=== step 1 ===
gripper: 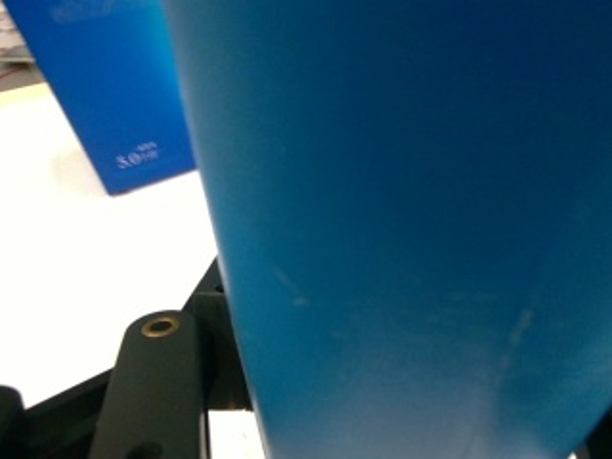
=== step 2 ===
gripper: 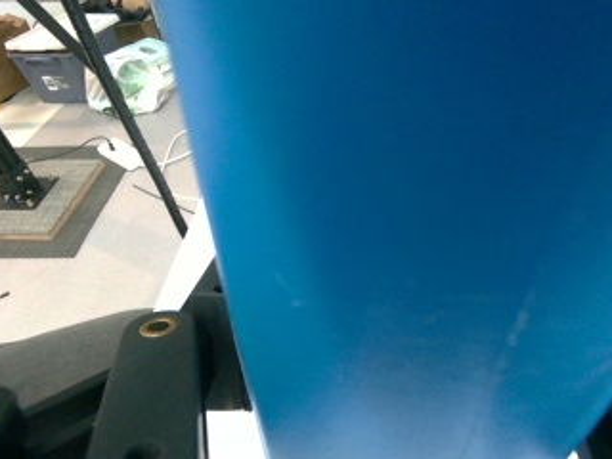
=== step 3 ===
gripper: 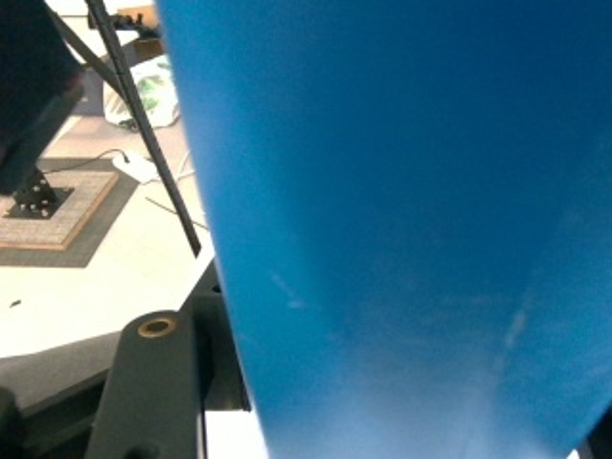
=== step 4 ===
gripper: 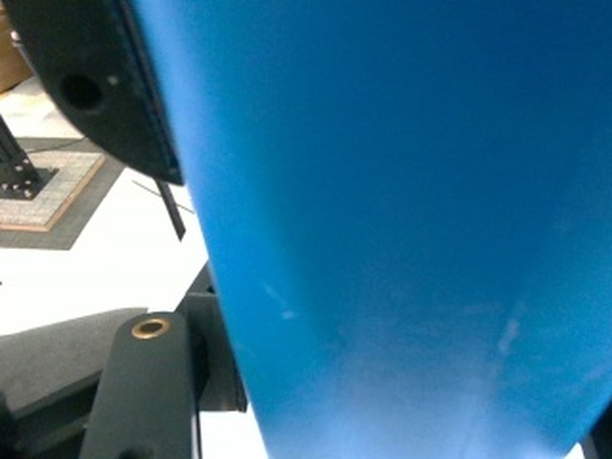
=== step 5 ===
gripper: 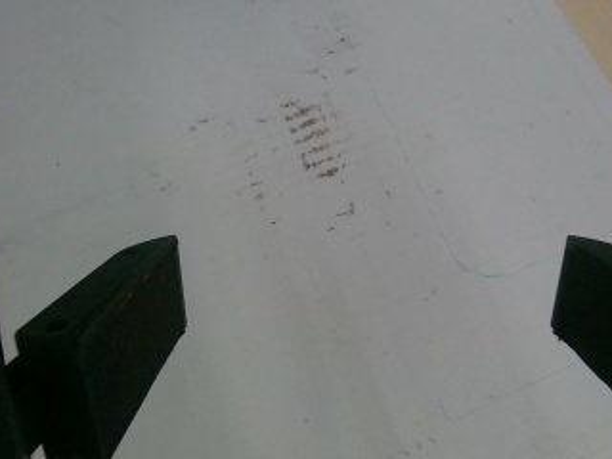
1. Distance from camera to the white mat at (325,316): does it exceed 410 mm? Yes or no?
no
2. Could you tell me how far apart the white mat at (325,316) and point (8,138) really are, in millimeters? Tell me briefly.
Straight-line distance, the white mat at (325,316) to point (8,138): 269 mm.
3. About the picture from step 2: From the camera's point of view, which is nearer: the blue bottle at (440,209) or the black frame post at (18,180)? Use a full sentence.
When the blue bottle at (440,209) and the black frame post at (18,180) are compared by distance to the camera, the closer is the blue bottle.
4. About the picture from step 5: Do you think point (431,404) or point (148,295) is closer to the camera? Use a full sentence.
Of point (431,404) and point (148,295), the shallower in depth is point (148,295).
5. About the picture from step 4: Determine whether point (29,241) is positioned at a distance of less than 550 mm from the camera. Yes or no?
no
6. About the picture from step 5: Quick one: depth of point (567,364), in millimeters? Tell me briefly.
The scene depth at point (567,364) is 278 mm.
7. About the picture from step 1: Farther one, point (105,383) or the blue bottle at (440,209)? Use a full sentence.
Of the two, point (105,383) and the blue bottle at (440,209), the farther is point (105,383).
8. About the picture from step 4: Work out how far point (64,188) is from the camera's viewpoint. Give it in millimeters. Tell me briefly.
The picture puts point (64,188) at a depth of 1536 mm.
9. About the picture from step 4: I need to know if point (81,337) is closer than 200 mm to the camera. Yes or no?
no
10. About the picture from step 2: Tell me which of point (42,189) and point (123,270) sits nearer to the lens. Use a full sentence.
Comparing point (42,189) and point (123,270), the smaller distance from the camera belongs to point (123,270).
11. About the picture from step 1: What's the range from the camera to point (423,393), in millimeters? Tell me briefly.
Point (423,393) lies at roughly 57 mm from the camera.
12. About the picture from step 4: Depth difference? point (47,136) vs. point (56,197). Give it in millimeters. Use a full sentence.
From the camera, point (47,136) is more distant than point (56,197) by 309 mm.
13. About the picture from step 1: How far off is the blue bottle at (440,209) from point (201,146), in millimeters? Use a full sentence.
The direct distance between point (201,146) and the blue bottle at (440,209) works out to 26 mm.
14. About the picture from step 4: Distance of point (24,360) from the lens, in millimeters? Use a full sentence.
The estimated depth of point (24,360) from the camera is 378 mm.
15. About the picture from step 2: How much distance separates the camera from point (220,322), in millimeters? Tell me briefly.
In camera coordinates, point (220,322) has a depth of 84 mm.
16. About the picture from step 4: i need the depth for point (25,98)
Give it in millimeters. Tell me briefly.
The range from the camera to point (25,98) is 2094 mm.
